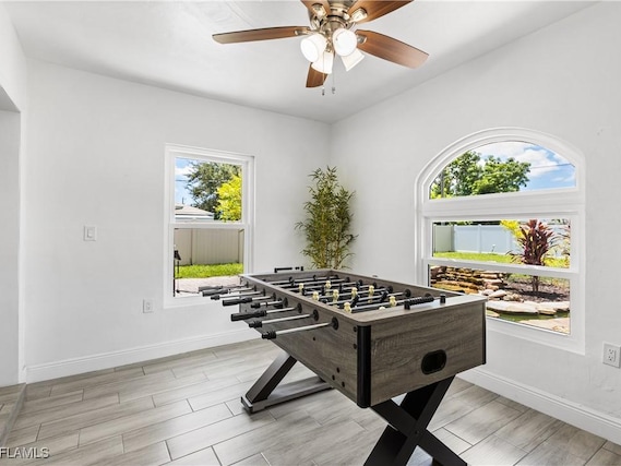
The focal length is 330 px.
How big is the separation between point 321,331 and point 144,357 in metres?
2.40

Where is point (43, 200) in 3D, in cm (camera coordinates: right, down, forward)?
(-217, -27, 278)

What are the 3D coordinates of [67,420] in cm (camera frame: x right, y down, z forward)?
(-155, 120, 218)

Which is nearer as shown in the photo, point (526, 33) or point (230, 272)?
point (526, 33)

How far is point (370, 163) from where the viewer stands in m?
3.63

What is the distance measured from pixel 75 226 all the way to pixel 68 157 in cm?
58

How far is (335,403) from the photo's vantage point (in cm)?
232

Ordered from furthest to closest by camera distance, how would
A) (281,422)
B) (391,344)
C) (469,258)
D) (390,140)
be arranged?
(390,140), (469,258), (281,422), (391,344)

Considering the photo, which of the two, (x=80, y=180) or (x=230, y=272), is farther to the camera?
(x=230, y=272)

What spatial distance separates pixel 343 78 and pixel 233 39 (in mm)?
1473

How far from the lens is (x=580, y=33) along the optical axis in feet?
6.53

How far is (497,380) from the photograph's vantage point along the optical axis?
95.1 inches

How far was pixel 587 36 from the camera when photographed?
1955 millimetres

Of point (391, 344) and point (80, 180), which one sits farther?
point (80, 180)

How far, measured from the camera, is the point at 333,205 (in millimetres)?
3937

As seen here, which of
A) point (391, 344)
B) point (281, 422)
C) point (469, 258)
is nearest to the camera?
point (391, 344)

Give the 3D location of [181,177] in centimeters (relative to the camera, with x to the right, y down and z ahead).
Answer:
(-132, -57, 346)

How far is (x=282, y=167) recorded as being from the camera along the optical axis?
156 inches

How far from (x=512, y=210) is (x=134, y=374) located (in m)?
3.32

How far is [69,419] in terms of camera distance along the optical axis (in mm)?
2194

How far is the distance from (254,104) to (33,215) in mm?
2231

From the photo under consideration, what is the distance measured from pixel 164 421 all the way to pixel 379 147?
301 centimetres

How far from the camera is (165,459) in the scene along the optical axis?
1782 millimetres
